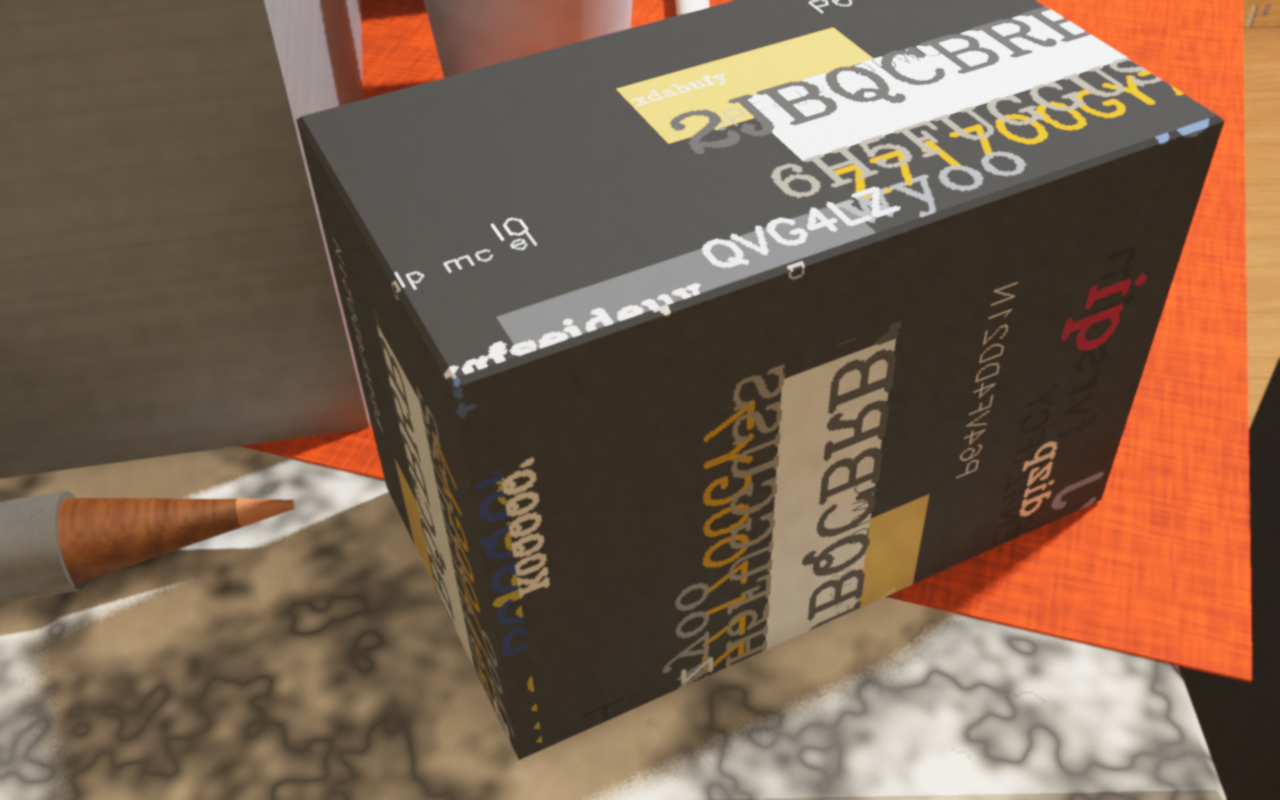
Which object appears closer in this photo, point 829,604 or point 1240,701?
point 829,604

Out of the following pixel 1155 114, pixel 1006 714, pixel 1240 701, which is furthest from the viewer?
pixel 1240 701

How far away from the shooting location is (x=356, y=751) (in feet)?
0.70

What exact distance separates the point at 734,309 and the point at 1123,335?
8.2 cm

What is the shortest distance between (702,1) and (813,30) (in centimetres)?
17.8

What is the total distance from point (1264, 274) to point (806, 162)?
178.4 cm

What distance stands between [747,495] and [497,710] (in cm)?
5.8

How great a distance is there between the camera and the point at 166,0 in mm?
199

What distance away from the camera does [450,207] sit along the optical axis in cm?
17.7

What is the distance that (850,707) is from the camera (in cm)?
21.6

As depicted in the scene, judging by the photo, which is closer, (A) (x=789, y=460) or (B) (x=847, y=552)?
(A) (x=789, y=460)

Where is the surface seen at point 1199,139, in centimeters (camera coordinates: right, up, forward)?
(8.1, 3.8, 18.8)

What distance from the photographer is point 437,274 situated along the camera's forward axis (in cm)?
16.6

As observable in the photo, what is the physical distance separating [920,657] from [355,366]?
121mm

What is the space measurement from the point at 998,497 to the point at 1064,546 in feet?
0.07

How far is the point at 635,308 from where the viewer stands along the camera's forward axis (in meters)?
0.16

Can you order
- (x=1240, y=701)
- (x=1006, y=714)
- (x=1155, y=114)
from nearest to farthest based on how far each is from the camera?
(x=1155, y=114)
(x=1006, y=714)
(x=1240, y=701)

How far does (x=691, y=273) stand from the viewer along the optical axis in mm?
165

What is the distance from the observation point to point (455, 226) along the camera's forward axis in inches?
6.83

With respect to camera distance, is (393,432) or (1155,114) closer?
(1155,114)

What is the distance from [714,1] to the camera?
0.40 meters

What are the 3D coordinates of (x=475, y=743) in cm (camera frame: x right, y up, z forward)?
(-2.7, -5.7, 21.3)

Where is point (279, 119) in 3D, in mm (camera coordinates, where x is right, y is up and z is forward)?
(-60, 47, 215)
